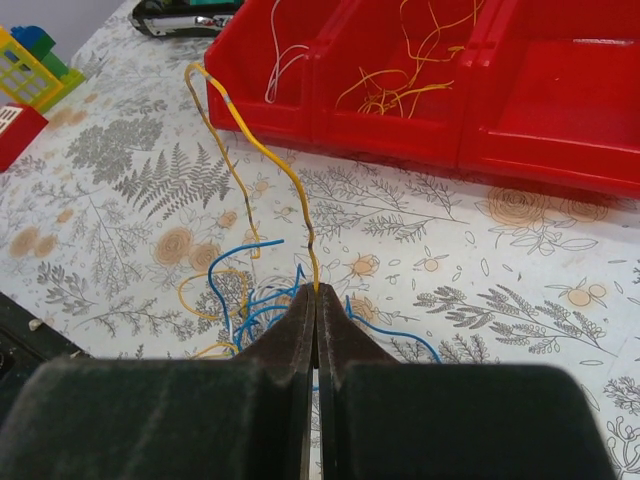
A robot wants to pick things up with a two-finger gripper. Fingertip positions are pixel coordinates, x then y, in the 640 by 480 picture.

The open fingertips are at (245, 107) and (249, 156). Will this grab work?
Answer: No

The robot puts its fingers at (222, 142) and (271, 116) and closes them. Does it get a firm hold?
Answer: Yes

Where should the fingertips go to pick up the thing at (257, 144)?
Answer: [[231, 140], [263, 121]]

